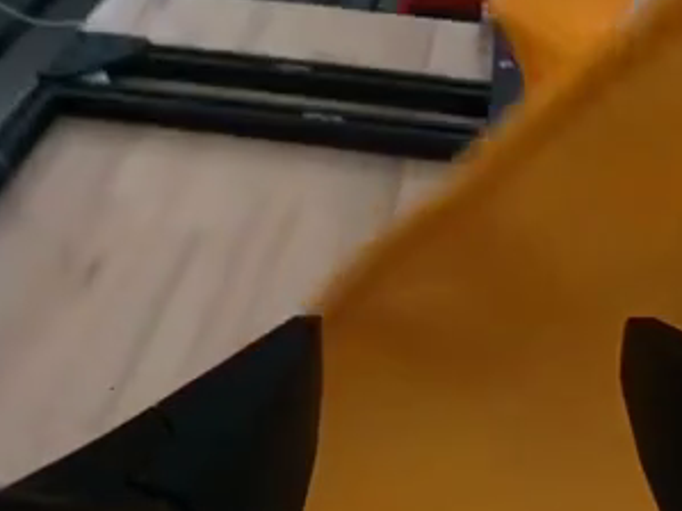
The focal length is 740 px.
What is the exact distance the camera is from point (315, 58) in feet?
1.912

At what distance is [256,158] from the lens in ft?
1.660

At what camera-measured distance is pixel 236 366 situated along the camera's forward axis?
8.8 centimetres

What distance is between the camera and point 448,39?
0.601m

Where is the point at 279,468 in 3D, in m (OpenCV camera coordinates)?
(-0.007, 0.024, 0.086)

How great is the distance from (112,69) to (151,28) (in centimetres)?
8.2

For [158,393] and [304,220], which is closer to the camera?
[158,393]

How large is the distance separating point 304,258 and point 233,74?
181mm

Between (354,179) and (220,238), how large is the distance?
0.320 feet

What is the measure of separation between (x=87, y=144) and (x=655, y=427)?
48.6 centimetres

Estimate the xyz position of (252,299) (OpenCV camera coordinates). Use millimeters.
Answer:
(-49, 25, 423)

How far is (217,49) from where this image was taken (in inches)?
23.37

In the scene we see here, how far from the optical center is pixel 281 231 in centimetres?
45.9

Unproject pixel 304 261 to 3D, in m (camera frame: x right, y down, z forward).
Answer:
(-0.020, 0.003, 0.442)

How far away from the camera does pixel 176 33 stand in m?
0.610

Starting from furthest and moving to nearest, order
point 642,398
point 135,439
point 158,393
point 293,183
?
1. point 293,183
2. point 158,393
3. point 642,398
4. point 135,439

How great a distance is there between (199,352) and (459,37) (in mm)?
354

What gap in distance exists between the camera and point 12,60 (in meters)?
2.161

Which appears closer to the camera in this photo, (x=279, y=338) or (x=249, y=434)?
(x=249, y=434)

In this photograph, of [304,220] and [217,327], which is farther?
[304,220]

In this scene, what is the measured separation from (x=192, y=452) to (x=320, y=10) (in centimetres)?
61.0

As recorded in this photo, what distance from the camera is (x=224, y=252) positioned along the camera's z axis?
1.471 ft

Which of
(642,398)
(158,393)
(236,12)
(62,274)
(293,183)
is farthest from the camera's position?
(236,12)
